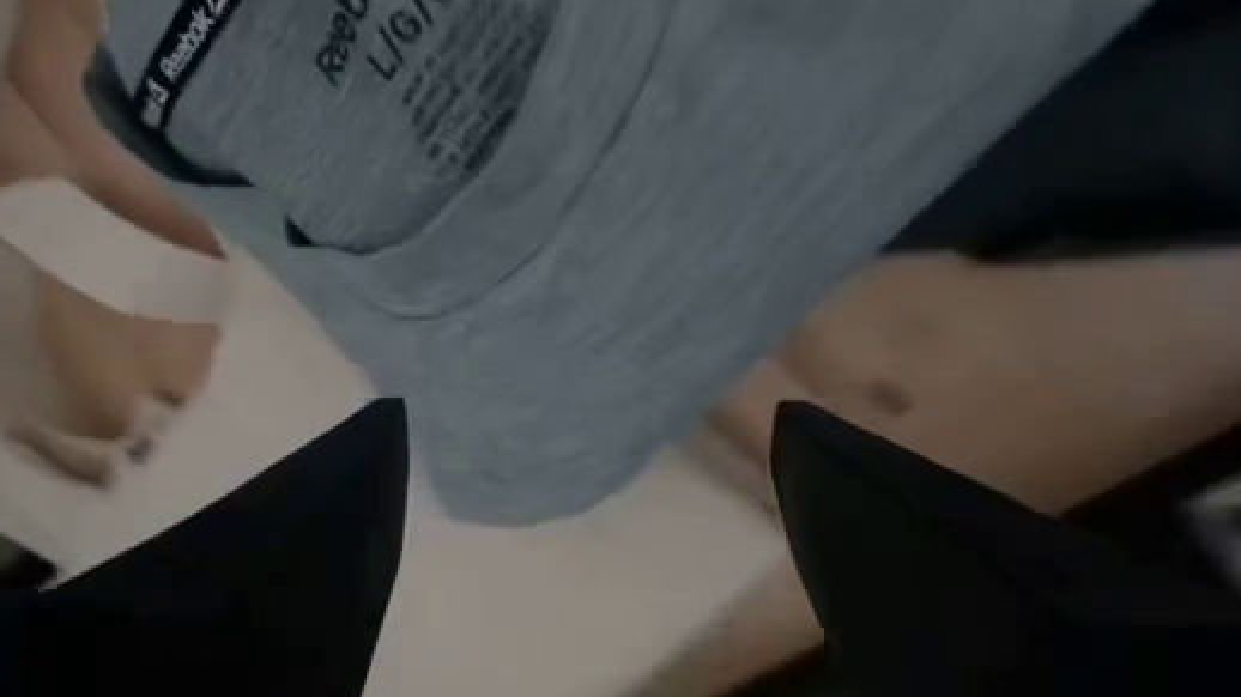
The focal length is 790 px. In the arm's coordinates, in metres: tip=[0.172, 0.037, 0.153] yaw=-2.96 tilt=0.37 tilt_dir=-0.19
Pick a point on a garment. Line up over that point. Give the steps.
Garment: at (813, 17)
Spot straight below the gripper: (673, 327)
Gap right in the picture ≈ 0.022 m
Gap up in the picture ≈ 0.060 m
Picture right, in the arm's axes = (cos(yaw), sin(yaw)) = (cos(-2.96), sin(-2.96)) = (-0.984, -0.181)
Picture up, in the arm's axes = (-sin(yaw), cos(yaw)) = (0.181, -0.984)
Move = gap right · picture right + gap up · picture up = 0.022 · (-0.984, -0.181) + 0.060 · (0.181, -0.984) = (-0.011, -0.063) m
Target = tip + move = (0.172, 0.037) + (-0.011, -0.063) = (0.161, -0.026) m
Length of the move = √((-0.011)² + (-0.063)²) = 0.064 m
Lined up before moving (within 0.02 m)? 0.064 ≥ 0.02, so no
